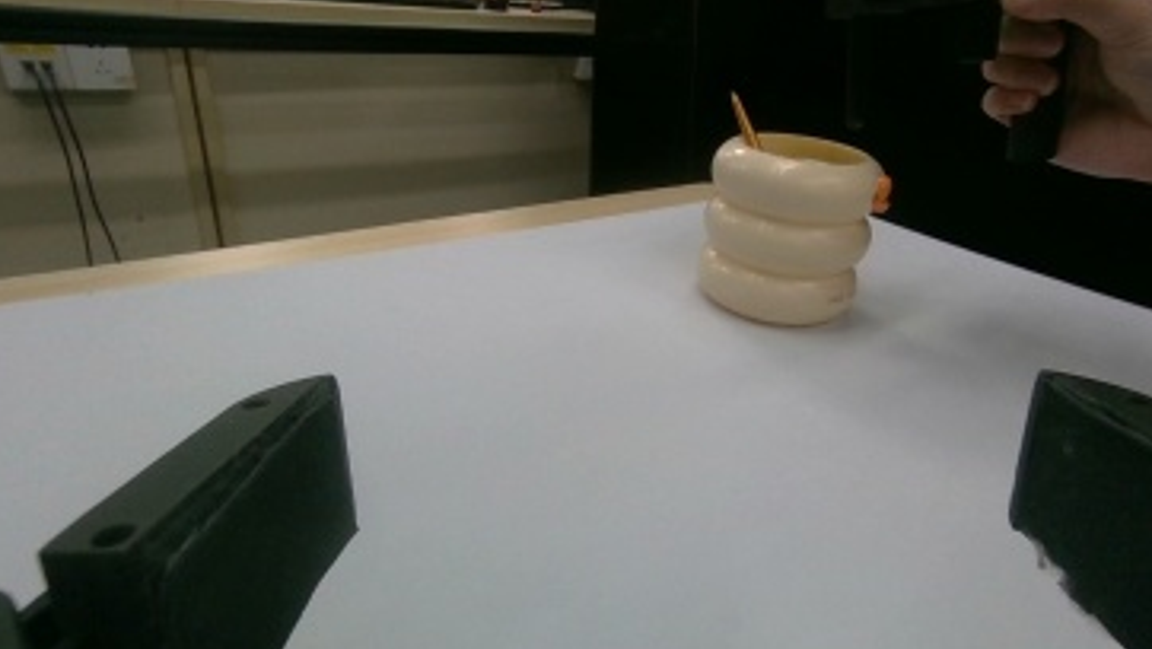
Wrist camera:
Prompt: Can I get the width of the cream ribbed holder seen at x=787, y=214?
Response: 3.8 in.

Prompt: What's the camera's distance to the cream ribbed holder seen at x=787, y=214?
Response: 15.3 in.

